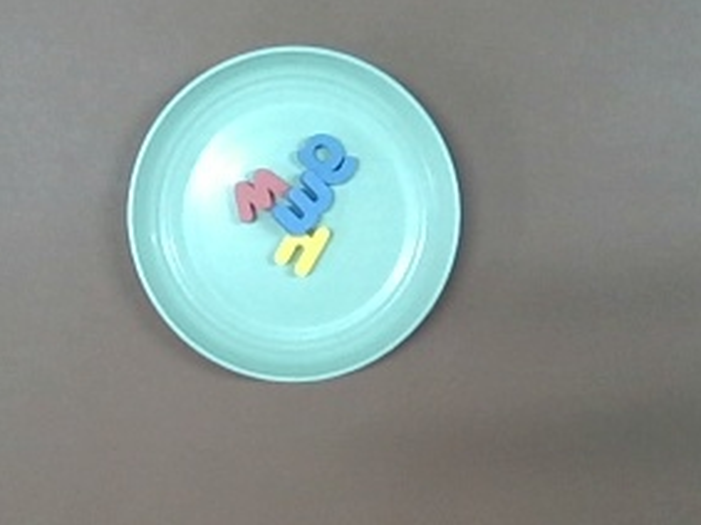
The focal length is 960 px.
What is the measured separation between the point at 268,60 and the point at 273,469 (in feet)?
0.841

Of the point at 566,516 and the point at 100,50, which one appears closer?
the point at 100,50

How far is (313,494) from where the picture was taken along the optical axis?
622 mm

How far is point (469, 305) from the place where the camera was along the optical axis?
620 mm

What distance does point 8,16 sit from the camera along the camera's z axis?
1.938 feet

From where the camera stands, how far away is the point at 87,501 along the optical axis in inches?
24.15

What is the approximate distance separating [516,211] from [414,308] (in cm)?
9.0

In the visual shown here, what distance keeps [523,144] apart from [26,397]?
0.355m

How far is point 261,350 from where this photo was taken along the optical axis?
59.9cm

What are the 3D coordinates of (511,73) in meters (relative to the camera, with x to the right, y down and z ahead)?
(0.097, -0.114, 0.612)

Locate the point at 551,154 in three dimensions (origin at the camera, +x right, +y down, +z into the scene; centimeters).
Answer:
(12.3, -6.5, 61.7)

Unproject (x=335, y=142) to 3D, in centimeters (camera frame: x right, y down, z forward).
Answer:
(-1.0, -7.2, 60.0)

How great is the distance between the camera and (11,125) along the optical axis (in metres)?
0.595

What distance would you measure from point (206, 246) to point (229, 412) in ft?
0.355

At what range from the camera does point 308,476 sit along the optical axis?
2.039ft

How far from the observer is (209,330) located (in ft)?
1.956

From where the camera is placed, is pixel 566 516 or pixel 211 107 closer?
pixel 211 107

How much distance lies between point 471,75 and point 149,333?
0.840 feet

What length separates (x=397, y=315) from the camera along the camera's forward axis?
1.967ft

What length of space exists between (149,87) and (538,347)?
0.294 meters
